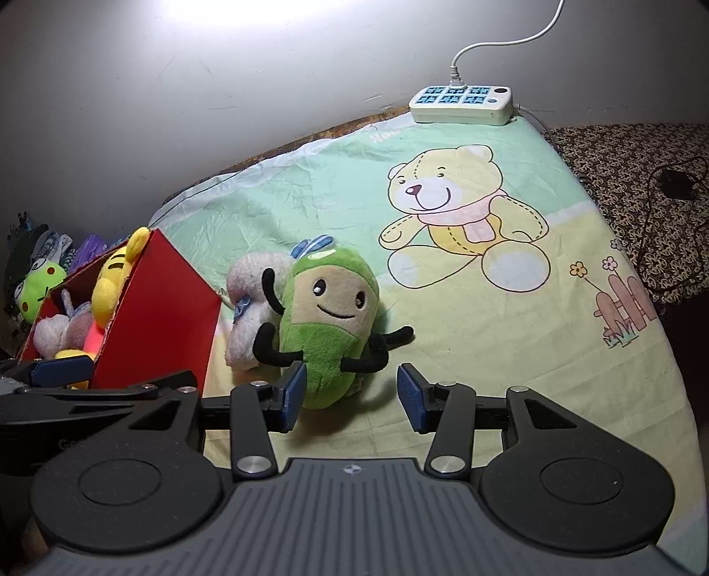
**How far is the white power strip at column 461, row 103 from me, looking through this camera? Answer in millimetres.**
Roughly 442 mm

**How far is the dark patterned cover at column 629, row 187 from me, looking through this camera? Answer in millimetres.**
Roughly 433 mm

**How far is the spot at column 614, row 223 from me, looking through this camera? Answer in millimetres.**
Roughly 406 mm

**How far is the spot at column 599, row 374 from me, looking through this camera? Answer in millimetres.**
Roughly 199 mm

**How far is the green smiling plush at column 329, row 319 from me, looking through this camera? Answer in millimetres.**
Roughly 242 mm

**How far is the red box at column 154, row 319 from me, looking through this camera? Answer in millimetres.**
Roughly 274 mm

